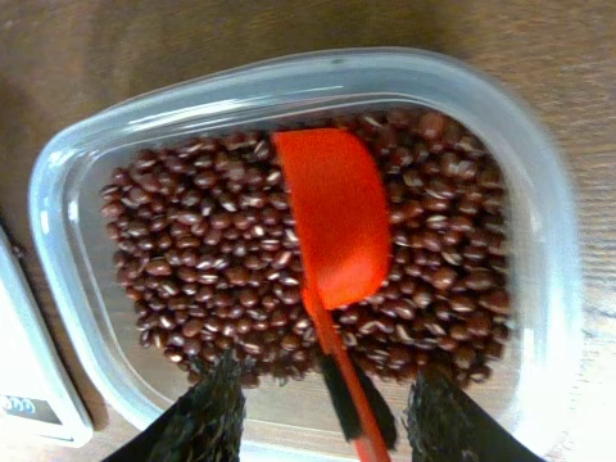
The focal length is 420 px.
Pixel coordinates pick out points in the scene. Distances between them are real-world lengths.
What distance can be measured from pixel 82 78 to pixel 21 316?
0.16 metres

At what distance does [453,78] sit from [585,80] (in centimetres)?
8.0

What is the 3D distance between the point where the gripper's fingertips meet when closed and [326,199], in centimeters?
4.8

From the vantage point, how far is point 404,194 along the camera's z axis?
123 mm

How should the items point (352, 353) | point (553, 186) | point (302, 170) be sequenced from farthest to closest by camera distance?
point (352, 353)
point (302, 170)
point (553, 186)

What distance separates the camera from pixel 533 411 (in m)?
0.09

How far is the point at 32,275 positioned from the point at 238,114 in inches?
9.55

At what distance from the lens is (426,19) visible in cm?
14.2

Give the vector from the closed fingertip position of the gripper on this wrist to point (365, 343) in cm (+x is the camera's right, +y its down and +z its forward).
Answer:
(1.5, 0.4, 4.9)

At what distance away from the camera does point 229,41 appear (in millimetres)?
174

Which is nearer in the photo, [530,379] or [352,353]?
[530,379]

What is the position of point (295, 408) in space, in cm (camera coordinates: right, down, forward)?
(-0.4, 6.7, 15.8)

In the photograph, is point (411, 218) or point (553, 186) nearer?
point (553, 186)

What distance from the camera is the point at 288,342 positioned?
0.501ft

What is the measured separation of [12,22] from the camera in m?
0.22

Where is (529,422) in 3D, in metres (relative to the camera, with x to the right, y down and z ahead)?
(0.052, 0.045, 0.095)

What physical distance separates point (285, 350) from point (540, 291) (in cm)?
9.7

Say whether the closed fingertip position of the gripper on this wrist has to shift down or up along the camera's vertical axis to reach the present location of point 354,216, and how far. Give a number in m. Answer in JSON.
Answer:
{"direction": "up", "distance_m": 0.039}

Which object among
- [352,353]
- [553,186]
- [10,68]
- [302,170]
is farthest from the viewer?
[10,68]

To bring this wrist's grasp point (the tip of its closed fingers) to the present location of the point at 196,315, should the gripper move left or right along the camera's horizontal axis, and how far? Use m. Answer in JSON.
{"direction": "left", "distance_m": 0.046}

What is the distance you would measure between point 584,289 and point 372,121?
103 millimetres

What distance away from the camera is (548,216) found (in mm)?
79

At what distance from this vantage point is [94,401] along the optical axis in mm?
303

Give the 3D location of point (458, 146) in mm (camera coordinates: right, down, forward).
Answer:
(41, -23, 110)

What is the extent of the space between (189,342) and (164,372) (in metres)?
0.02

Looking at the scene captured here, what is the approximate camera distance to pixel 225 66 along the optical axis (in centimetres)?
17.9

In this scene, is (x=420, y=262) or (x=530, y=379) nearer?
(x=530, y=379)
